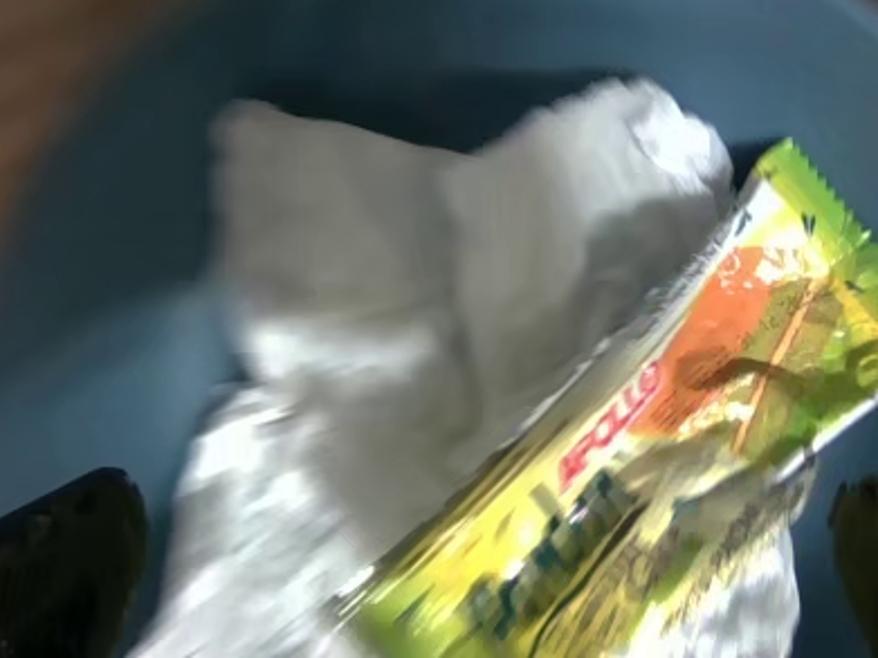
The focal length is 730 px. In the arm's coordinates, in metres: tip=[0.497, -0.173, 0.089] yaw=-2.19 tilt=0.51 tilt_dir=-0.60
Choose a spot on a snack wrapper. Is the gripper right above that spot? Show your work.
Snack wrapper: at (569, 560)
Going straight down, the gripper lands at: (485, 445)
Offset right in the picture ≈ 0.016 m
Offset up in the picture ≈ -0.021 m
Picture right, in the arm's axes = (cos(yaw), sin(yaw)) = (cos(-2.19), sin(-2.19)) = (-0.580, -0.814)
Picture up, in the arm's axes = (-sin(yaw), cos(yaw)) = (0.814, -0.580)
Move = offset right × picture right + offset up × picture up = 0.016 × (-0.580, -0.814) + (-0.021) × (0.814, -0.580) = (-0.026, -0.001) m
New position = tip + move = (0.497, -0.173) + (-0.026, -0.001) = (0.471, -0.174) m
Distance to move = √((-0.026)² + (-0.001)²) = 0.026 m
Lined up (within 0.02 m)? 0.026 ≥ 0.02, so no
